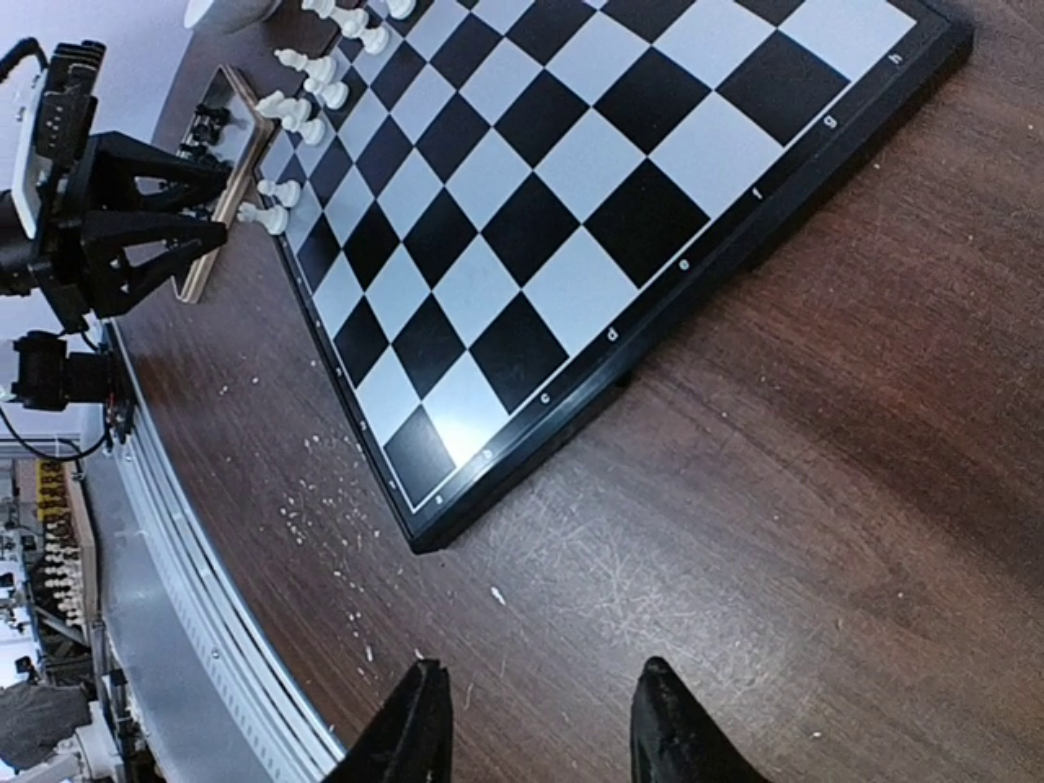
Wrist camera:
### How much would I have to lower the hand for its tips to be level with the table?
3.7 inches

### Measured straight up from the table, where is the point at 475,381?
0.7 inches

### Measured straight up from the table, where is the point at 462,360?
0.7 inches

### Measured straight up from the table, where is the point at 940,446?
0.0 inches

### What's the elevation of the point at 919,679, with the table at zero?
0.0 inches

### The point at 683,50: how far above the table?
0.7 inches

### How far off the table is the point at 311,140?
0.8 inches

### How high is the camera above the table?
6.8 inches

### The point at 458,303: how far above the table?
0.7 inches

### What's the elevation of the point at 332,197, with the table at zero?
0.7 inches

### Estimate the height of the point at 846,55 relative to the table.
0.7 inches

